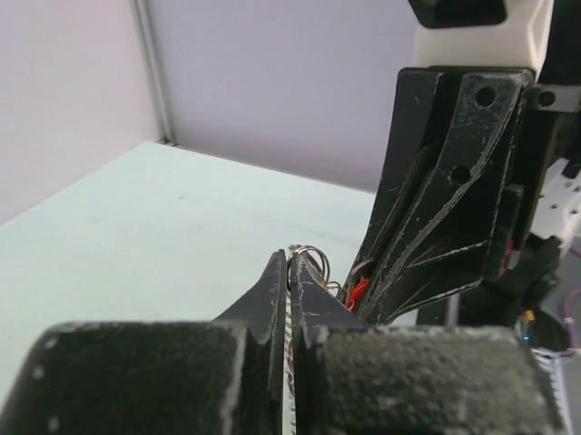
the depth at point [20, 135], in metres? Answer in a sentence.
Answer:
Seen from the camera, point [20, 135] lies at a depth of 0.621 metres.
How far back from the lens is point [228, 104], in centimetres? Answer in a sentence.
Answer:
From the viewpoint of this photo, point [228, 104] is 82.8 centimetres away.
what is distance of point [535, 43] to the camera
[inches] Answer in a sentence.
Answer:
In camera coordinates, point [535, 43] has a depth of 6.0 inches.
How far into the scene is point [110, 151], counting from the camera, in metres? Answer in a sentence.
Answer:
The camera sees point [110, 151] at a depth of 0.806 metres.
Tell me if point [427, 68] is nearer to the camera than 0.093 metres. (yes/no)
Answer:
No
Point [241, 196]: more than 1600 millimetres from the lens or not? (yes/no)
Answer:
No
